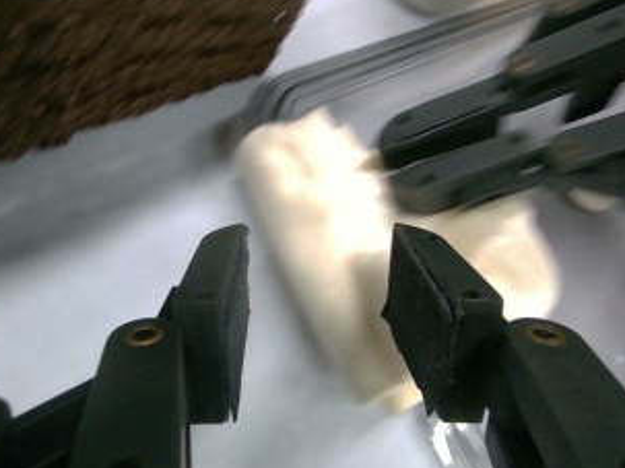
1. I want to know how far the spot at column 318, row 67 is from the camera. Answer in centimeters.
18.3
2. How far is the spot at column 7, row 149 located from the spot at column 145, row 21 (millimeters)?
50
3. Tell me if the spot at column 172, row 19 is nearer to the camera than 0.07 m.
no
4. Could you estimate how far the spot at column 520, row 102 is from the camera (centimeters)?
13.5
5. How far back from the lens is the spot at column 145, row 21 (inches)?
4.3
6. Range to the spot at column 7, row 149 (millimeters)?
112
